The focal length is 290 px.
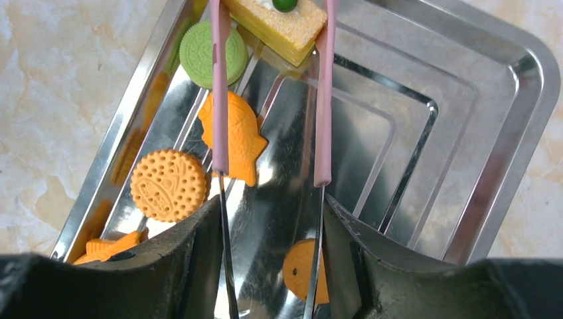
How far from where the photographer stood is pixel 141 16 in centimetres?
19.8

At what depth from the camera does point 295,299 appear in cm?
19.5

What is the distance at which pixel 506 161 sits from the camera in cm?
18.9

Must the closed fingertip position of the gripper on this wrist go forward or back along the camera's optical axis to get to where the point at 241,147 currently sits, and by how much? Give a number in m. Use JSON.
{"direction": "forward", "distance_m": 0.034}

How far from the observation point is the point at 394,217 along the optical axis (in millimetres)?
195

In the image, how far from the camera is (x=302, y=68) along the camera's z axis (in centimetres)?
19.6

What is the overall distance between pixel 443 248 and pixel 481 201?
0.041 meters

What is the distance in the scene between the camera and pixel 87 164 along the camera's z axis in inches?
7.76

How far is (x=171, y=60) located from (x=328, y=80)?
4.50 inches

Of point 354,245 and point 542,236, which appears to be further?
point 542,236

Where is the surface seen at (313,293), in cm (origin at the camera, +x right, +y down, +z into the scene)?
(2.0, 8.6, 18.7)

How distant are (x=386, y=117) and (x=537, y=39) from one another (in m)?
0.111

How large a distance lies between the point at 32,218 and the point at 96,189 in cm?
5.4

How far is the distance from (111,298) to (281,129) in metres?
0.156

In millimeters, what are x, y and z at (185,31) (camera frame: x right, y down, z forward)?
(-66, -89, 195)

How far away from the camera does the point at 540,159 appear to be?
0.647 ft

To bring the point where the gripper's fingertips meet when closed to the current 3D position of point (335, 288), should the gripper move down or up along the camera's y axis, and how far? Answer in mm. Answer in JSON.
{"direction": "down", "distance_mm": 30}

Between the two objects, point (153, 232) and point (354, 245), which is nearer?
point (354, 245)

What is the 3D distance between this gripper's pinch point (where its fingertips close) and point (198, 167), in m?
0.065

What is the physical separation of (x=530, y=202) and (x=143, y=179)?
263 millimetres

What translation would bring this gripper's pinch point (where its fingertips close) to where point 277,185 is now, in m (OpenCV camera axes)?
(0.001, -0.004, 0.047)

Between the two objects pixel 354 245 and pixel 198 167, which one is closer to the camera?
pixel 354 245

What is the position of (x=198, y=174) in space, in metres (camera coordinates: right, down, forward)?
(-0.053, 0.008, 0.184)

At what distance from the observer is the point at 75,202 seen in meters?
0.188

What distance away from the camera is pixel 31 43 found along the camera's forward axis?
7.76 inches
